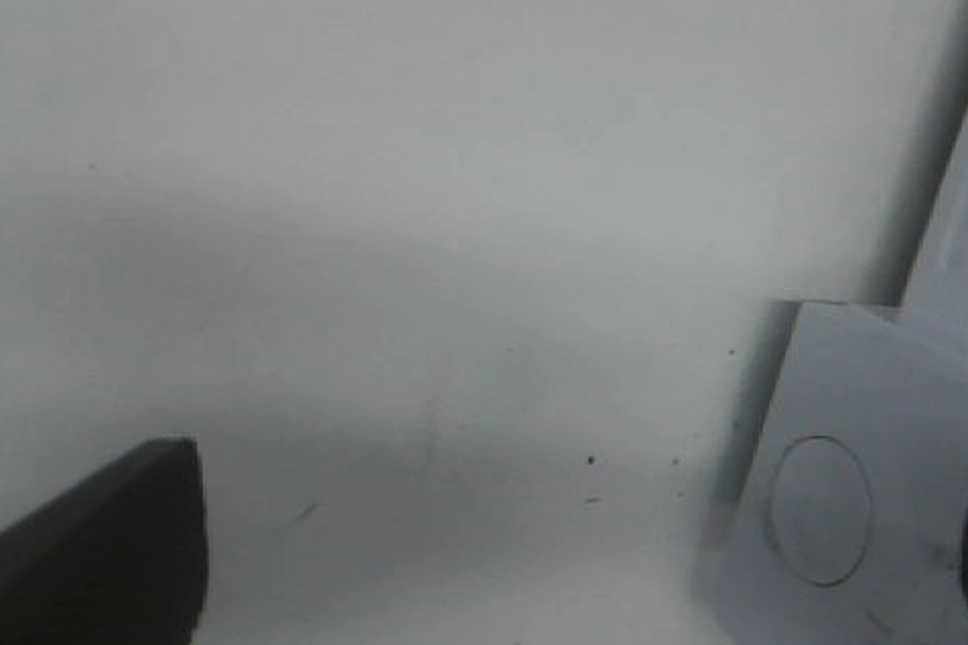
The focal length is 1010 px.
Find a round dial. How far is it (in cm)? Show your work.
Pixel: (824, 510)
Edge pixels: (810, 583), (826, 436)
Size in the image = √((826 − 810)² + (583 − 436)²) = 148 px
Actual size ≈ 3.7 cm
Depth = focal length × actual size ÷ size in the image = 1010 × 3.7 ÷ 148 = 25.2 cm
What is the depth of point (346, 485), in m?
0.250
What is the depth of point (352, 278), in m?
0.237
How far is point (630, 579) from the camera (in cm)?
29.8
